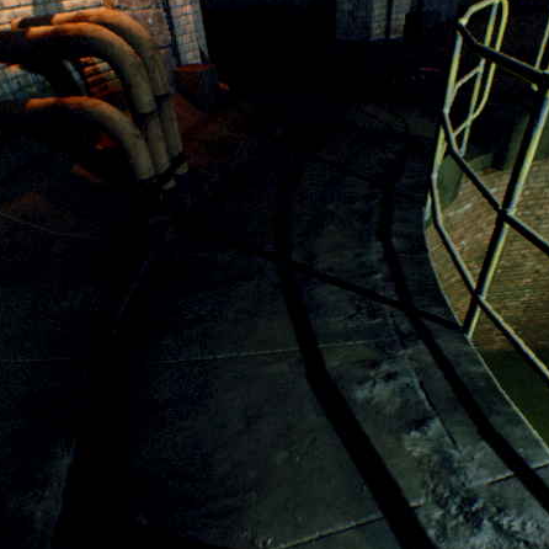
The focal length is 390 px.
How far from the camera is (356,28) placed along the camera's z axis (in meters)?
7.41

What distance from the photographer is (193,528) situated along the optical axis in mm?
1424

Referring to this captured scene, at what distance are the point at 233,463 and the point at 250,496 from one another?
0.16 metres

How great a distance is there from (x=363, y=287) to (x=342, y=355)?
23.0 inches

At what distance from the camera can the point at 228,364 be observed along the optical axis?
2060 mm

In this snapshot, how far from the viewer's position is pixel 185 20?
16.5 feet

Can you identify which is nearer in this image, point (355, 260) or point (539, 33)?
point (355, 260)

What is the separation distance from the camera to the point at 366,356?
2.03 metres

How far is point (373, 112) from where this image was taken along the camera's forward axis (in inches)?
236

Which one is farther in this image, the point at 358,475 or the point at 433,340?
the point at 433,340

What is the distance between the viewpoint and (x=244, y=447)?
1.68 m

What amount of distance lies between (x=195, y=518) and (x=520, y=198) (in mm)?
6532

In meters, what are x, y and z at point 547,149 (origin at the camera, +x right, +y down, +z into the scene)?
(3.53, -1.59, 5.30)

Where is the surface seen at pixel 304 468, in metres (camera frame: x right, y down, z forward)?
(0.12, 0.81, 1.58)

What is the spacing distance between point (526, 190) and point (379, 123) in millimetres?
2524

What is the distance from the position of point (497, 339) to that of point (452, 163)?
5.31 m

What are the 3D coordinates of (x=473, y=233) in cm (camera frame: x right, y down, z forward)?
(307, -61, 621)

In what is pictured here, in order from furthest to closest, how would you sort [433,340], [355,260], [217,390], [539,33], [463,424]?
[539,33], [355,260], [433,340], [217,390], [463,424]

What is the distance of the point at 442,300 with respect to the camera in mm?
2326

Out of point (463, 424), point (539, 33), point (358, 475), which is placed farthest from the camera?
point (539, 33)

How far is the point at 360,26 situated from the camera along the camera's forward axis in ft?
24.1

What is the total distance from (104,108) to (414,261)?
2.52 m

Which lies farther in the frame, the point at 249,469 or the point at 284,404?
the point at 284,404
